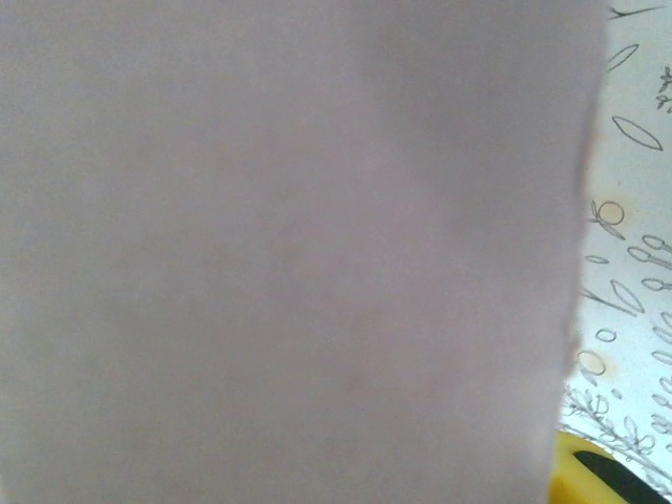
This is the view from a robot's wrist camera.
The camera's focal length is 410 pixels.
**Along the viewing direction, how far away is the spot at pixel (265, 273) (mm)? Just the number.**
124

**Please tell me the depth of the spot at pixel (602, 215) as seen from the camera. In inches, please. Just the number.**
4.7

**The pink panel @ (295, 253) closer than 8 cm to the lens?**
no

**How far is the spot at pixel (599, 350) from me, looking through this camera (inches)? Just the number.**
5.3

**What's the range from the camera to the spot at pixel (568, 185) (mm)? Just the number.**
122

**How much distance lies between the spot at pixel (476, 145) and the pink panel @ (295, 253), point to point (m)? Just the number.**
0.064

